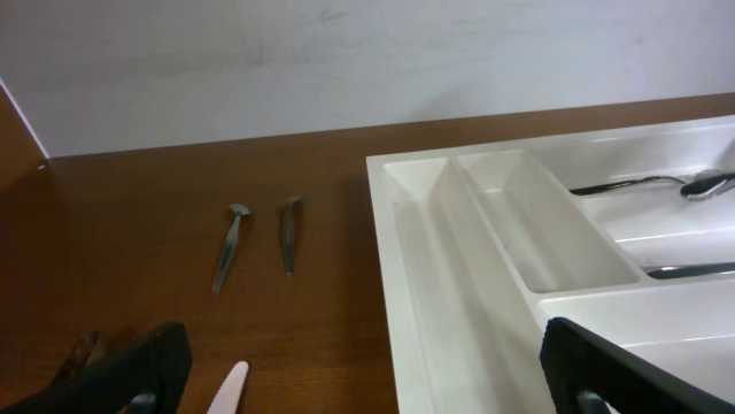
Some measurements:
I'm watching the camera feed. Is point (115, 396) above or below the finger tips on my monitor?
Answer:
In the picture, point (115, 396) is below the finger tips.
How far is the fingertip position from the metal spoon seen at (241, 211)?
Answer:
14.5 in away.
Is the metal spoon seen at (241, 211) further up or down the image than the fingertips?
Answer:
In the image, the metal spoon seen at (241, 211) appears further up.
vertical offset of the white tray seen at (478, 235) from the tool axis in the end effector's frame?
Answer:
Move 3.7 in down.
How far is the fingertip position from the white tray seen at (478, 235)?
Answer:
10.0 in away.
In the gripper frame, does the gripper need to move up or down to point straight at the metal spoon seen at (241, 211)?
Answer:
Go down.
